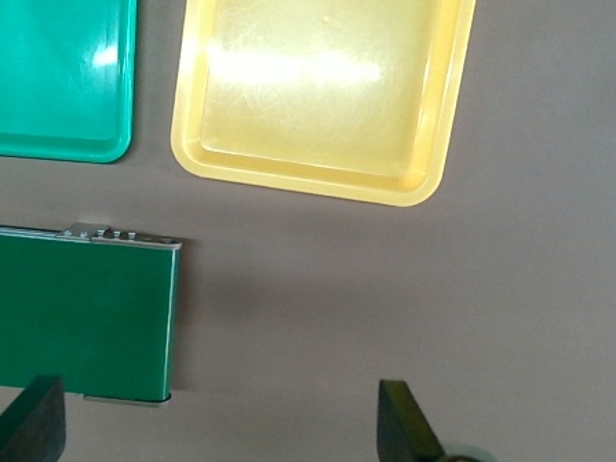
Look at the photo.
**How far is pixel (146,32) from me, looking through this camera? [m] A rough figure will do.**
0.50

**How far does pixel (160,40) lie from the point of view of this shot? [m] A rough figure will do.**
0.51

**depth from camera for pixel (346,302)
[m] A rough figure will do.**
0.57

